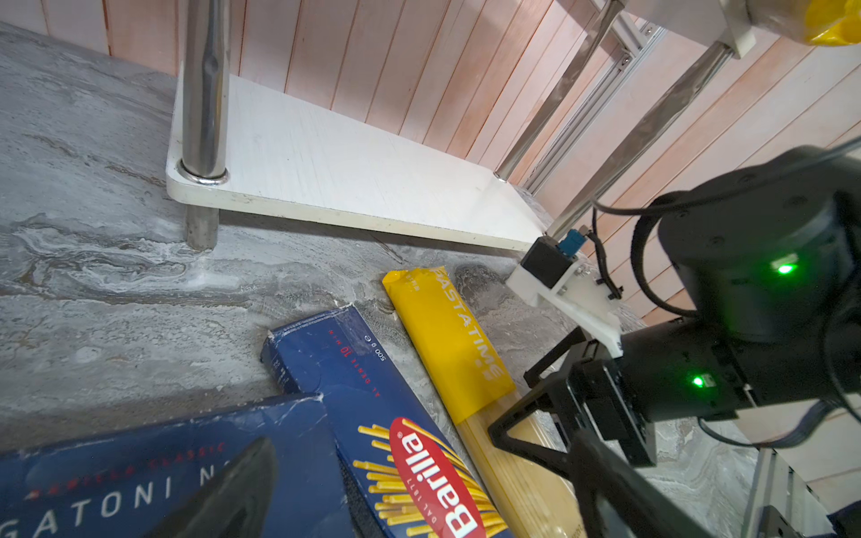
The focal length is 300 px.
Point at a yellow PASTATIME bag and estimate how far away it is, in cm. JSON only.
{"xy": [471, 378], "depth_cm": 26.9}
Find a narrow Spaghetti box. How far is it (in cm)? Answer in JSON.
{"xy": [324, 353], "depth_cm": 20.4}
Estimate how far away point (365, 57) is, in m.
0.506
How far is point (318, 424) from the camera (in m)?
0.147
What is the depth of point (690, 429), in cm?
45.8
